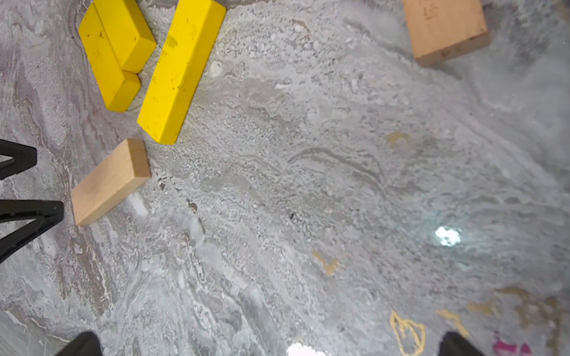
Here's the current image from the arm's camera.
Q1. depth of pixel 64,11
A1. 0.336 m

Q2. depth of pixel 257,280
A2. 0.191 m

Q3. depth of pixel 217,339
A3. 0.206 m

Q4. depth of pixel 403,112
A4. 0.149 m

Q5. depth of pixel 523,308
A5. 0.127 m

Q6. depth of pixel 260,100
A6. 0.192 m

